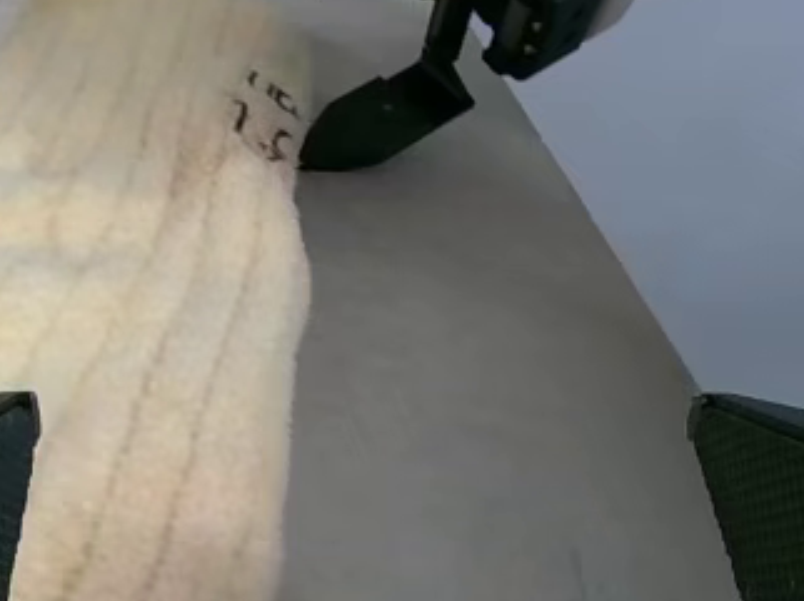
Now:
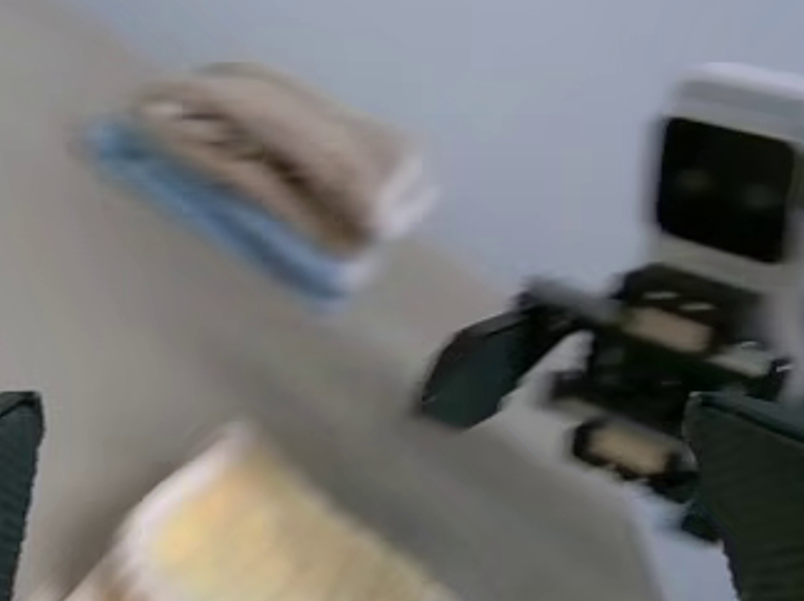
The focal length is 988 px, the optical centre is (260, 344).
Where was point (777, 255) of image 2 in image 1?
out of view
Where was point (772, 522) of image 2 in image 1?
on the gripper
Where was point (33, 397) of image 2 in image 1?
on the gripper
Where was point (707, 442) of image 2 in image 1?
on the gripper
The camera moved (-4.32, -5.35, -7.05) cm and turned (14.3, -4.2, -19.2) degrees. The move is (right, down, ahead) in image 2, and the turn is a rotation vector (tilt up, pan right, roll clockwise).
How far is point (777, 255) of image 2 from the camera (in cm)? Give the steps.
Match in image 1: out of view, so can't triangulate
Depth by eye ≈ 24.9 cm
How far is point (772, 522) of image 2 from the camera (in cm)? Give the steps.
Match in image 1: it moves with the camera, so can't triangulate
Depth by eye ≈ 8.8 cm
